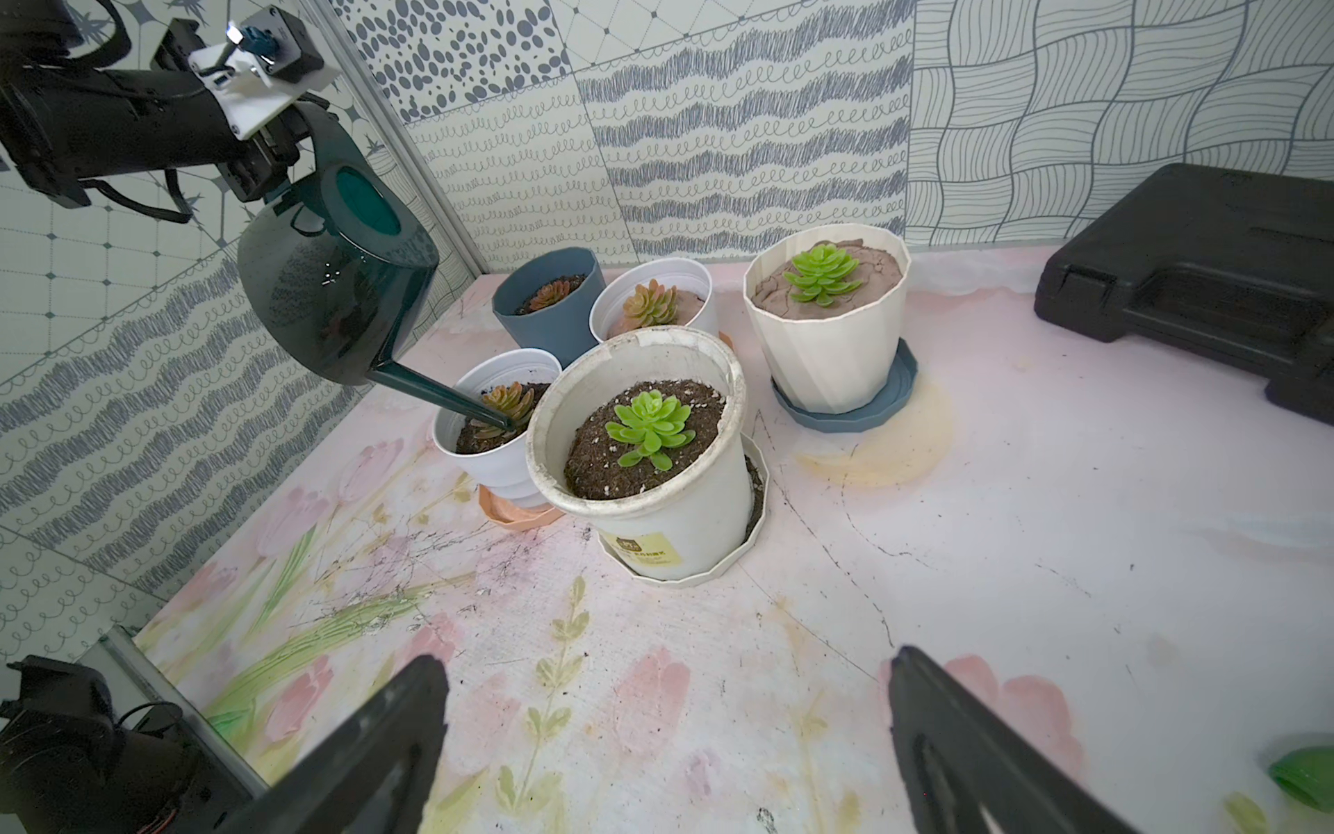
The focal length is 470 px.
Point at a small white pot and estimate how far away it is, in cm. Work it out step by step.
Position in the image: (831, 357)
Endpoints: (807, 410), (834, 224)
Apparent span = √((834 - 807)² + (410 - 224)²) = 188 px
Physical span ≈ 16.7 cm
Distance from the camera = focal length × physical span / apparent span = 470 × 16.7 / 188 = 41.8 cm
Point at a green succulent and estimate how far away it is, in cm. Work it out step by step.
Position in the image: (822, 265)
Endpoints: (794, 289), (855, 259)
Apparent span = √((855 - 794)² + (289 - 259)²) = 68 px
Physical span ≈ 5.8 cm
Distance from the camera = focal length × physical span / apparent span = 470 × 5.8 / 68 = 40.1 cm
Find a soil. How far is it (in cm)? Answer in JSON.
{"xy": [599, 479], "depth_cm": 34.8}
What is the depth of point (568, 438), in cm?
38.8
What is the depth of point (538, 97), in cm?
67.9
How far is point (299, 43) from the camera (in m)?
0.318
